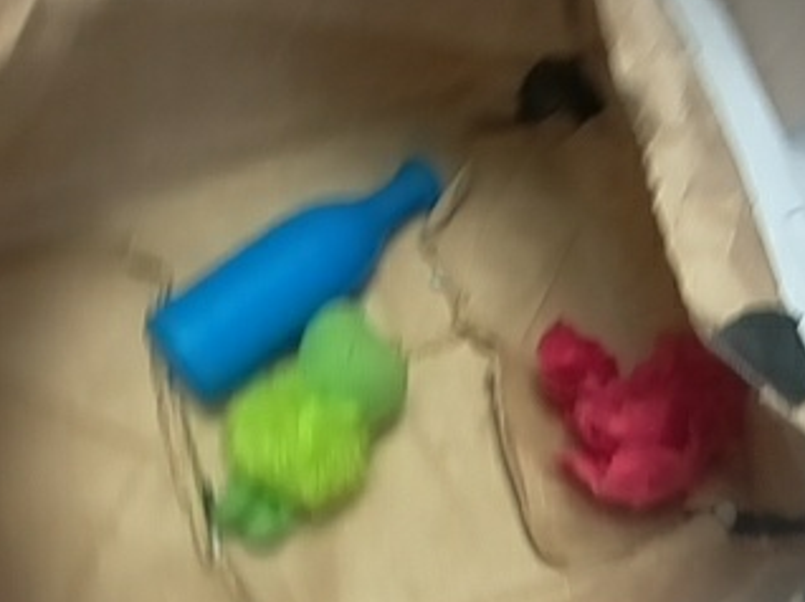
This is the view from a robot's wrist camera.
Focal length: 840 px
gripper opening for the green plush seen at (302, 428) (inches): 2
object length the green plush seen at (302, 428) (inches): 3
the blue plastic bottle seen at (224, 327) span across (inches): 1
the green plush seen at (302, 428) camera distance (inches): 10
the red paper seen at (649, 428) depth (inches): 10
